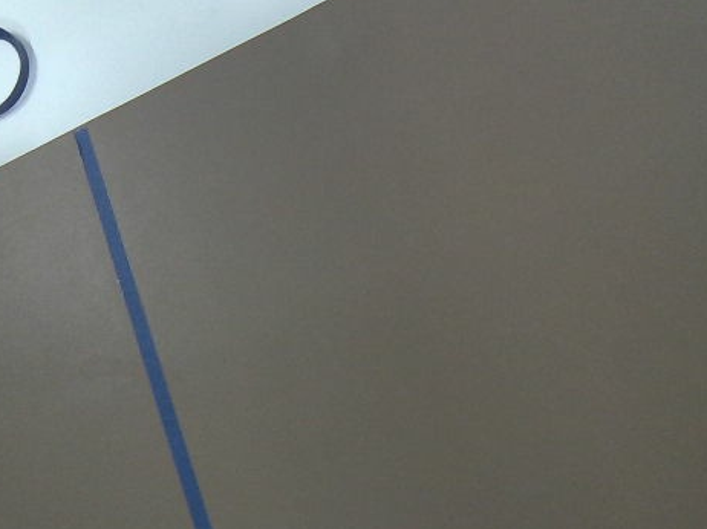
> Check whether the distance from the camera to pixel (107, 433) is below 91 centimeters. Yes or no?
yes
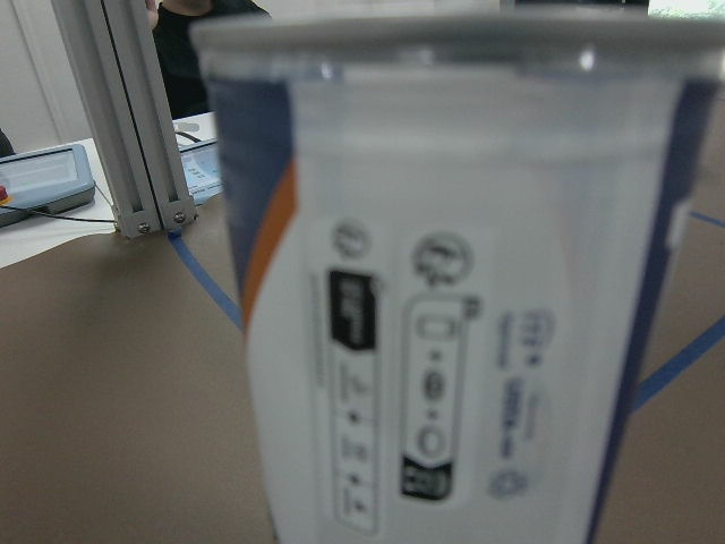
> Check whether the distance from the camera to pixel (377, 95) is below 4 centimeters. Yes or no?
no
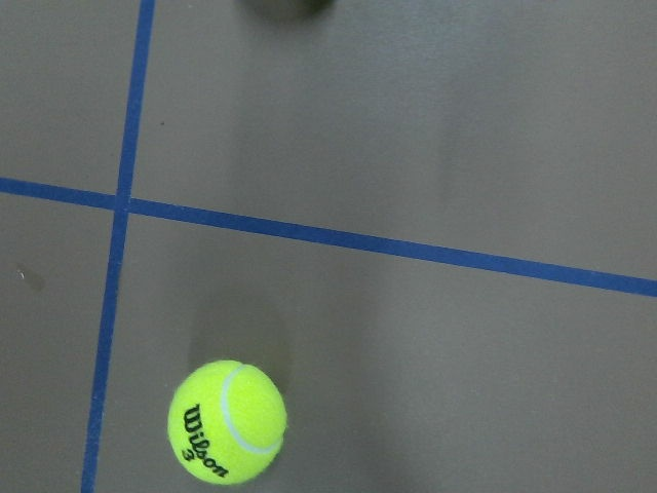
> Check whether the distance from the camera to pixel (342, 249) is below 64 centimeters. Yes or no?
yes
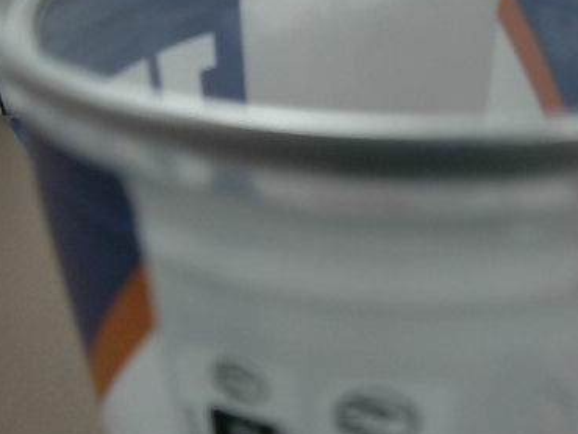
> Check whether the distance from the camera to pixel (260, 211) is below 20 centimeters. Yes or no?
yes
